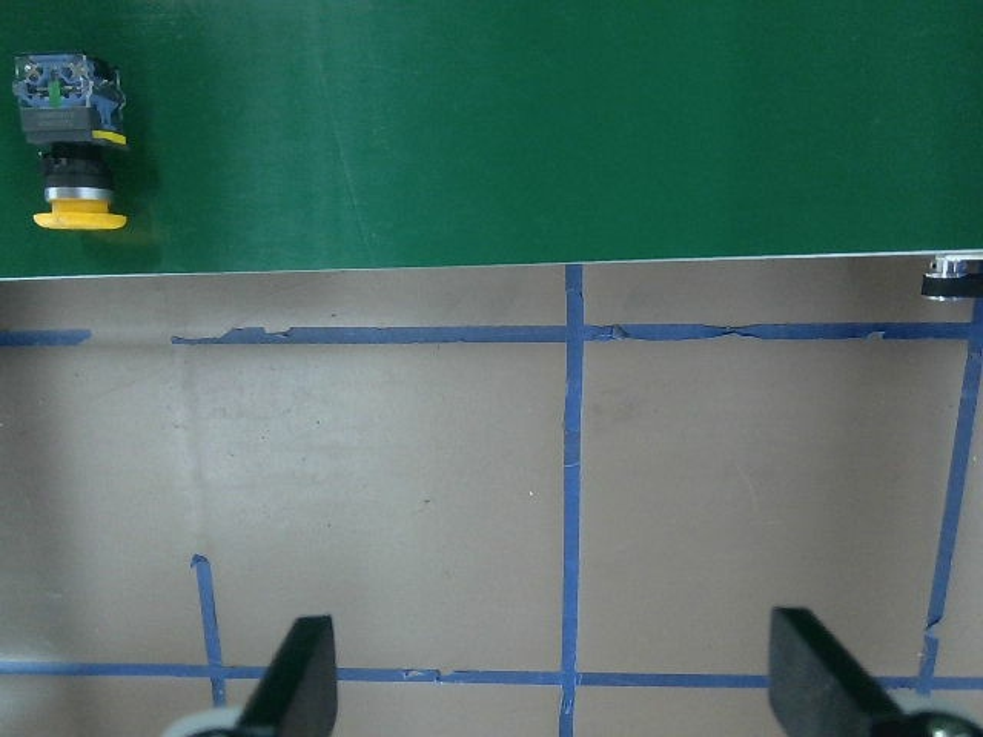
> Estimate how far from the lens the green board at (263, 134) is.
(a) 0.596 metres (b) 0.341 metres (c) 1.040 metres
b
